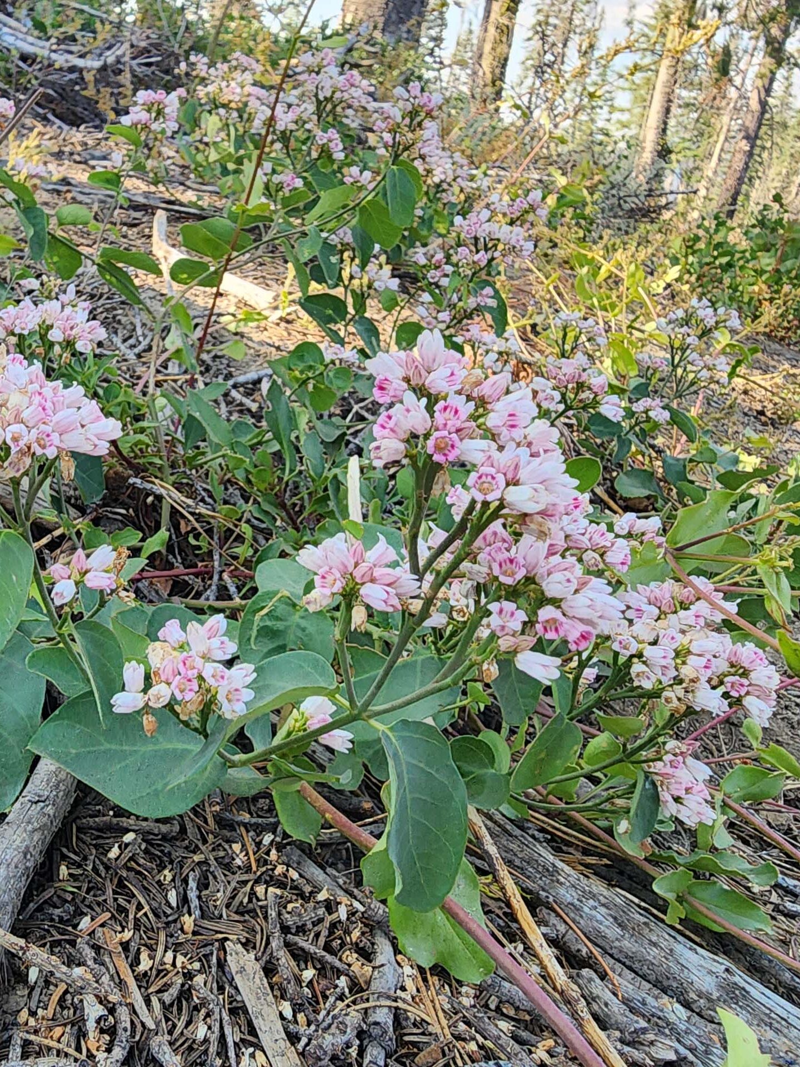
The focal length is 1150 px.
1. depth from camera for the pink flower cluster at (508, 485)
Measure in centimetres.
About 31.9 cm
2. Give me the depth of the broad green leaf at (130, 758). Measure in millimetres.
About 343 mm
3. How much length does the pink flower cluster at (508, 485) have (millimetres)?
About 103 mm
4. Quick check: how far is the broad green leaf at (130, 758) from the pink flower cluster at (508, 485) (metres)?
About 0.139 m
